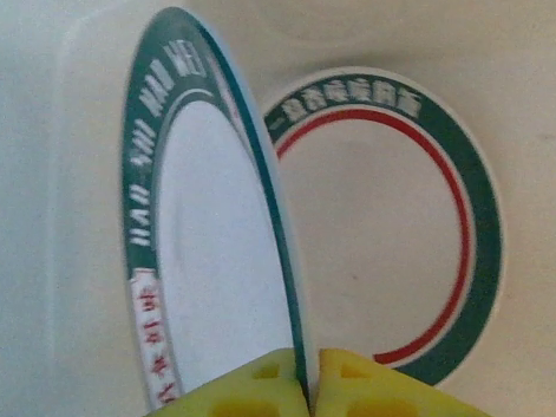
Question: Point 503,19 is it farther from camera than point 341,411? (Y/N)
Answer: Y

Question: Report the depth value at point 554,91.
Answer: That's 196 millimetres.

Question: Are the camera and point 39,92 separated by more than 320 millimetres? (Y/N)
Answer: N

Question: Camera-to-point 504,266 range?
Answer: 208 millimetres.

